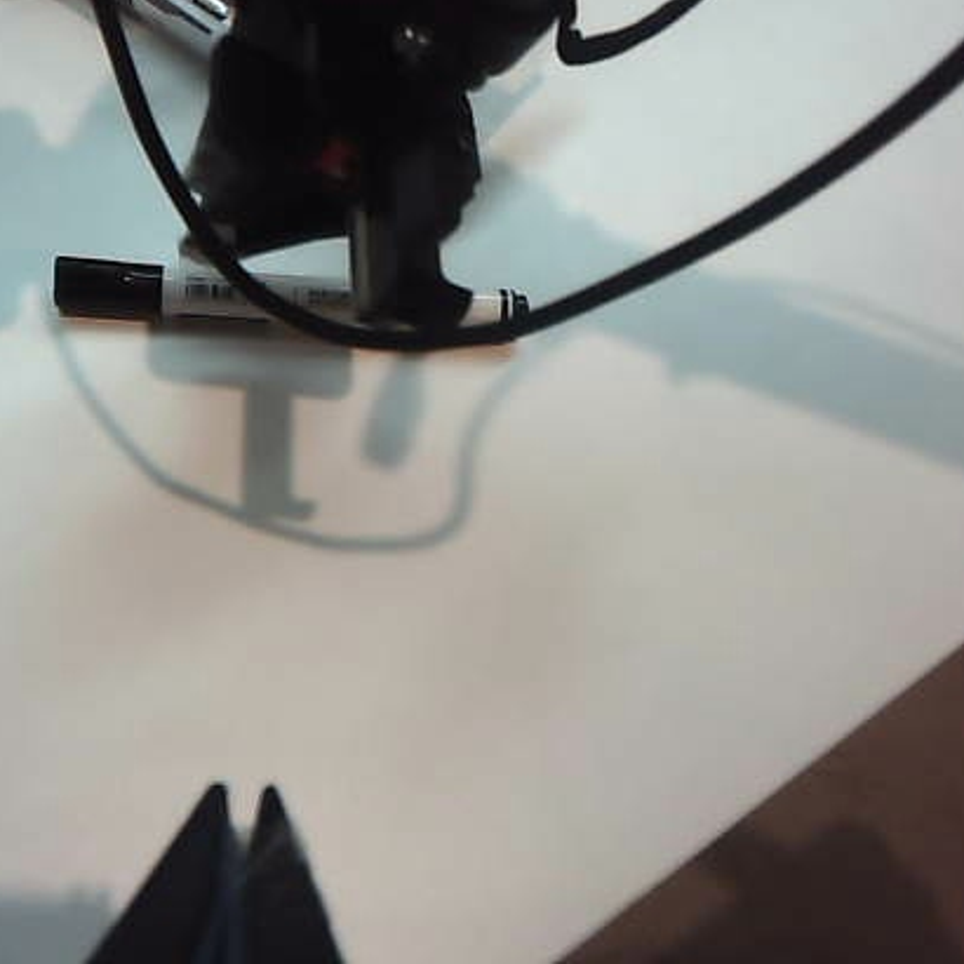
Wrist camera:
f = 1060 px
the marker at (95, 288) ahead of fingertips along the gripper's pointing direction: 221 mm
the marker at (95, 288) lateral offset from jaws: Left 64 mm
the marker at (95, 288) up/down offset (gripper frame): Down 41 mm
